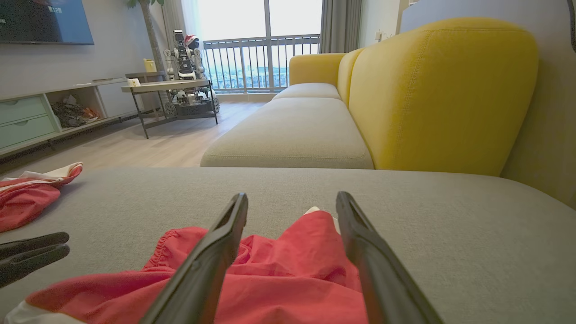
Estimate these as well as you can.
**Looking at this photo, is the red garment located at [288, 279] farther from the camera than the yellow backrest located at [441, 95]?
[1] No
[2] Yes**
1

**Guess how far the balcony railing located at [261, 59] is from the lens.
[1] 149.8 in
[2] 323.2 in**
1

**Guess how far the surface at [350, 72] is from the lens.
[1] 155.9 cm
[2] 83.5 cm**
1

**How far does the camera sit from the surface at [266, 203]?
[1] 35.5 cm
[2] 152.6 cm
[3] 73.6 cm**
1

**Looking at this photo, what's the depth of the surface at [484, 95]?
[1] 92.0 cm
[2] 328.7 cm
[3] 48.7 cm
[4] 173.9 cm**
3

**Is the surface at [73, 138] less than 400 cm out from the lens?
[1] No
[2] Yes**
2

